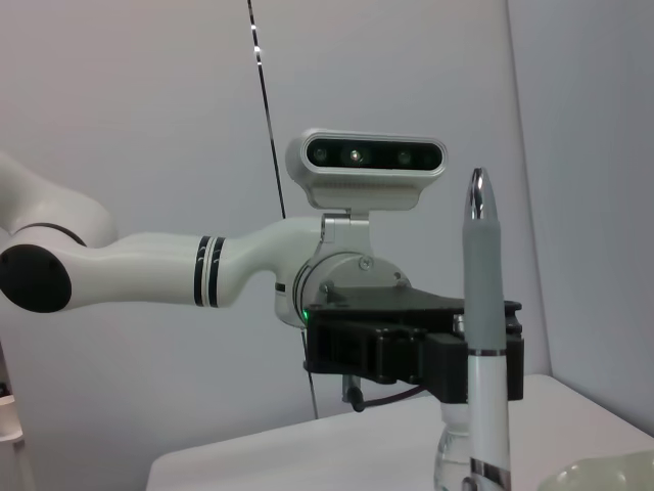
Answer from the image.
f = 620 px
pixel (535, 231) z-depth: 93.3 centimeters
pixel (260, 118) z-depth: 88.5 centimeters
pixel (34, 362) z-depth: 85.1 centimeters
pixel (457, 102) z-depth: 92.3 centimeters
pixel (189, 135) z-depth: 87.0 centimeters
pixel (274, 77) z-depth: 88.4 centimeters
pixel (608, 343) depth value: 80.1 centimeters
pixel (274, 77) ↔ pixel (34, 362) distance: 51.5 centimeters
